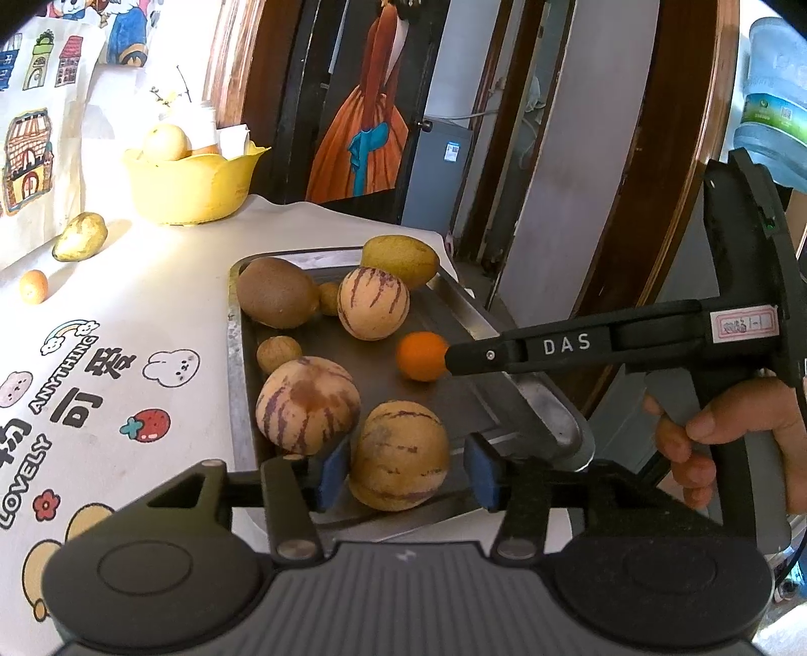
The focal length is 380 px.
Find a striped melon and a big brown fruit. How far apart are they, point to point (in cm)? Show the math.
Striped melon: at (399, 455), depth ≈ 14.1 cm
Big brown fruit: at (277, 299), depth ≈ 24.7 cm
Difference across the image ≈ 11.5 cm
Depth difference = 24.7 − 14.1 = 10.6 cm
Total distance = √(difference across the image² + depth difference²) = √(11.5² + 10.6²) = 15.6 cm
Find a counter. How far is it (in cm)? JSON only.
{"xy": [151, 282], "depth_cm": 28.7}
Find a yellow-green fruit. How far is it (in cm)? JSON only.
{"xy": [400, 261], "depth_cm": 30.8}
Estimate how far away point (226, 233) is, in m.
0.410
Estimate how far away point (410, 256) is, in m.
0.310
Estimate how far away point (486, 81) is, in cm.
187.6
